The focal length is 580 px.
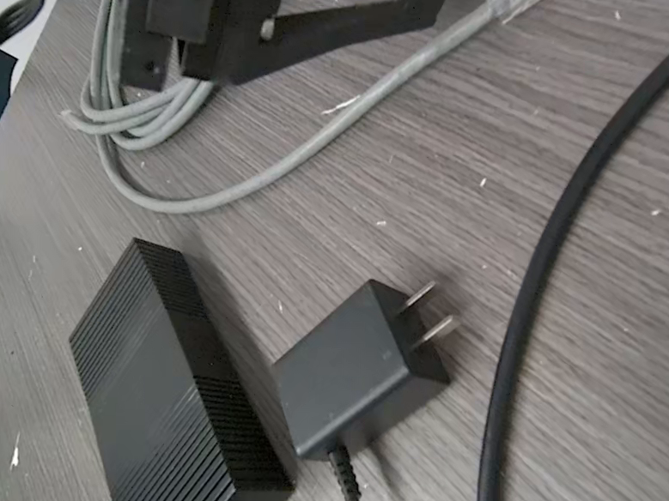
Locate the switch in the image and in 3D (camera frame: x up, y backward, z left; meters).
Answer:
[174,424], at (-0.065, -0.229, 0.063)

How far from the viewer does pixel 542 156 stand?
0.184m

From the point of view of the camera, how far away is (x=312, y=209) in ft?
0.816

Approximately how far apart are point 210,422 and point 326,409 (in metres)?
0.057

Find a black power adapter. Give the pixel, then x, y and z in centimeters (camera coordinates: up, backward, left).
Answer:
(363,359), at (-3.2, -17.6, -0.9)

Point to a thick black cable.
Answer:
[550,244]

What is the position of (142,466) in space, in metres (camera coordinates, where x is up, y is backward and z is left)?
(-0.082, -0.236, 0.077)

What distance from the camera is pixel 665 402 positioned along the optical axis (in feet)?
0.466

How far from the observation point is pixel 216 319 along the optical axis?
273mm

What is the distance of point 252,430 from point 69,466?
15.5cm

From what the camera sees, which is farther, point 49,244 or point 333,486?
point 49,244

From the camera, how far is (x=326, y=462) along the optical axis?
0.683 feet

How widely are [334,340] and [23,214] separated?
0.372 meters

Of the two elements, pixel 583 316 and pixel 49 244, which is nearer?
pixel 583 316

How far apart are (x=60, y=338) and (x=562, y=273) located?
0.313 metres

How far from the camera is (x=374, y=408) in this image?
0.173 metres

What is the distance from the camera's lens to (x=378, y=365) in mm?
171

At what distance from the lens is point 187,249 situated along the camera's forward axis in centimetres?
30.4

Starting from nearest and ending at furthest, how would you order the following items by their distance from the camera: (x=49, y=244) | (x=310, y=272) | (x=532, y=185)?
(x=532, y=185) → (x=310, y=272) → (x=49, y=244)

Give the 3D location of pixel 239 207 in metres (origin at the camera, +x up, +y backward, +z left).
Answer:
(0.019, -0.285, 0.046)
